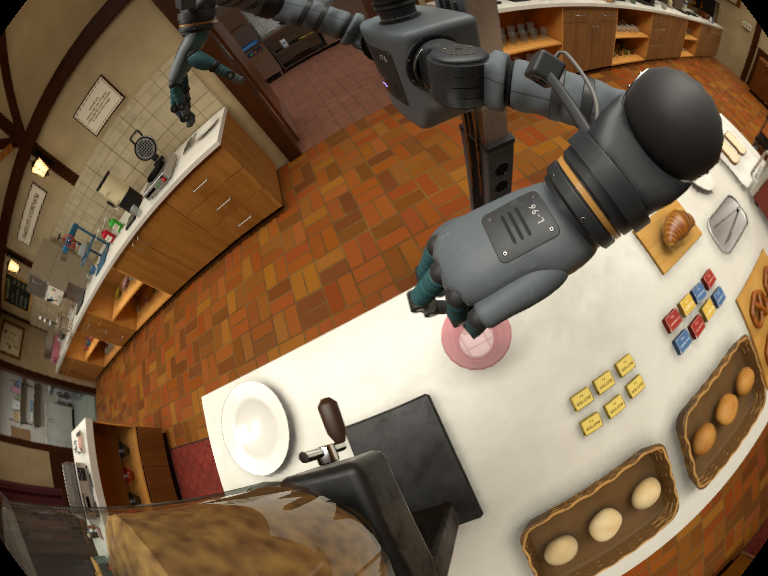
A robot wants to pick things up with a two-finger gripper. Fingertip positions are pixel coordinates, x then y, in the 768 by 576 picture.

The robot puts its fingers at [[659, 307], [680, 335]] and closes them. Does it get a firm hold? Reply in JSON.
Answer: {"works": false, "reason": "blocked"}

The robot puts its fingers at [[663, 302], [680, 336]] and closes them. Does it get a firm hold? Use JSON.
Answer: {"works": false, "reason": "blocked"}

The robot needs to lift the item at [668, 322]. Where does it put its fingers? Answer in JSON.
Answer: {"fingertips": [[665, 338], [673, 304]]}

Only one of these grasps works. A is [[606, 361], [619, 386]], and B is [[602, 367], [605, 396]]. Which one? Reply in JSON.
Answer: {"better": "B", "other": "slips"}

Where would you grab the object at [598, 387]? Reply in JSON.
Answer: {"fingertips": [[597, 369], [609, 395]]}

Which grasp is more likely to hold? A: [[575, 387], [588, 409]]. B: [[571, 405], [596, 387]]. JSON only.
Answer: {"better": "A", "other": "blocked"}

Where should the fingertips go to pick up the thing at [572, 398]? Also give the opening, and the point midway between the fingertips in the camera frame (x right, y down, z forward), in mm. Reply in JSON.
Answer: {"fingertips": [[576, 387], [586, 411]], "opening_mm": 51, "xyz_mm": [342, 193, 366]}

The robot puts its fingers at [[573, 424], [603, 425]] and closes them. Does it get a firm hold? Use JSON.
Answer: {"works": true}

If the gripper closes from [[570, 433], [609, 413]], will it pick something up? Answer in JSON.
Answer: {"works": false, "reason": "blocked"}

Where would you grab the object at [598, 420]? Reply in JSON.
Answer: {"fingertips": [[584, 412], [595, 436]]}

